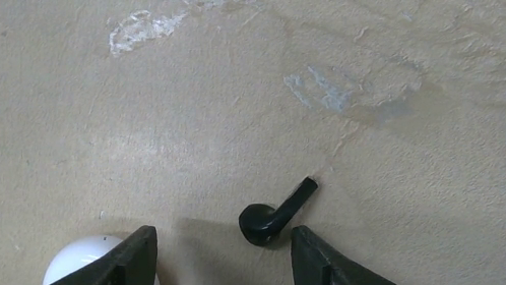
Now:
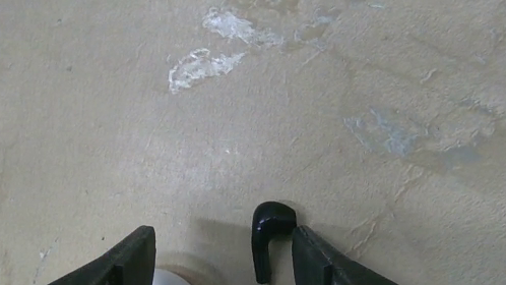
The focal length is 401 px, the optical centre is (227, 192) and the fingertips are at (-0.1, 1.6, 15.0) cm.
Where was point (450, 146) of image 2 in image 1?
[382, 100]
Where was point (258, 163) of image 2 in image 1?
[202, 124]
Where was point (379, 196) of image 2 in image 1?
[319, 152]
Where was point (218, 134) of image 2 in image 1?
[162, 97]
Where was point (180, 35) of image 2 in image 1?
out of view
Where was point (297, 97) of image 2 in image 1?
[238, 57]
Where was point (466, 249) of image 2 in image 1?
[399, 198]
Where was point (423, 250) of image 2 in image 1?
[361, 202]
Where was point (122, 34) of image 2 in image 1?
out of view
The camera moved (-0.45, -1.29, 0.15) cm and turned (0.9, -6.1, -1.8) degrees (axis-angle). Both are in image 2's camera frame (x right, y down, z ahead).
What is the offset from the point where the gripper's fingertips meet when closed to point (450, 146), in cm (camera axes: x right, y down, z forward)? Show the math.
In image 1: (382, 100)
Lens distortion: small
Corrected for the turn = (382, 100) rotated by (-0.9, 6.1, 1.8) degrees = (436, 108)
Parallax in y = 108 - 146 = -38 px
Pixels from centre = 108 - 192 = -84 px
Depth = (focal length * move down - pixels from centre * move ahead) / parallax = (401 * (-1.29) - (-84) * 0.15) / (-38) = (-517.29 - (-12.6)) / (-38) = -504.69 / (-38) = 13.3 cm
Right of the camera = (x - centre x) * depth / focal length = (450 - 227) * 13.3 / 401 = 7.4 cm
Down from the camera = (y - centre y) * depth / focal length = (146 - 192) * 13.3 / 401 = -1.5 cm
Offset = (right, down, depth) - fingertips = (7.4, -1.5, 13.3) - (-0.1, 1.6, 15.0) = (7.5, -3.1, -1.7) cm
If I closed now, would that point be between the fingertips? no
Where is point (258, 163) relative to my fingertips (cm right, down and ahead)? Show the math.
In image 1: (202, 124)
Lens distortion: small
Corrected for the turn = (202, 124) rotated by (-0.9, 6.1, 1.8) degrees = (247, 130)
Parallax in y = 130 - 163 = -33 px
Pixels from centre = 130 - 192 = -62 px
Depth = (focal length * move down - pixels from centre * move ahead) / parallax = (401 * (-1.29) - (-62) * 0.15) / (-33) = (-517.29 - (-9.3)) / (-33) = -507.99 / (-33) = 15.4 cm
Right of the camera = (x - centre x) * depth / focal length = (258 - 227) * 15.4 / 401 = 1.2 cm
Down from the camera = (y - centre y) * depth / focal length = (163 - 192) * 15.4 / 401 = -1.1 cm
Offset = (right, down, depth) - fingertips = (1.2, -1.1, 15.4) - (-0.1, 1.6, 15.0) = (1.3, -2.7, 0.4) cm
If I closed now, would that point be between the fingertips? no
